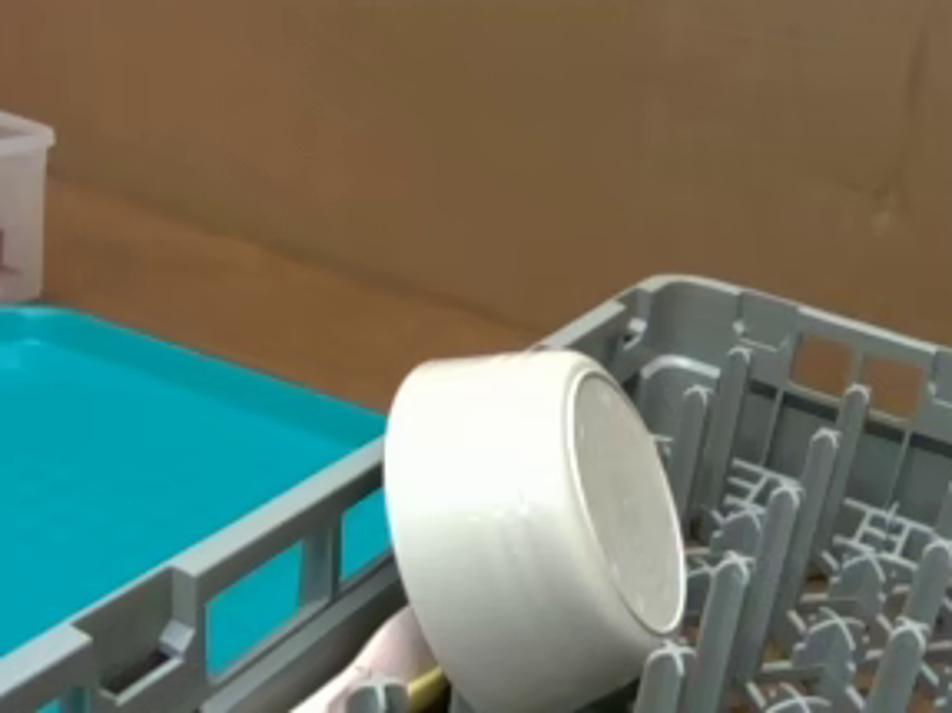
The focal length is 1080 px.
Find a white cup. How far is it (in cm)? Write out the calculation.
Location: (532, 509)
Opposite edges: (485, 360), (583, 702)
Apparent size = √((583 - 485)² + (702 - 360)²) = 356 px
Physical size ≈ 10.0 cm
Distance from the camera = focal length · physical size / apparent size = 1080 · 10.0 / 356 = 30.3 cm
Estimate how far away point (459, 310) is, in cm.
72.0
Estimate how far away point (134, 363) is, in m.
0.557
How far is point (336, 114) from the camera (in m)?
0.730
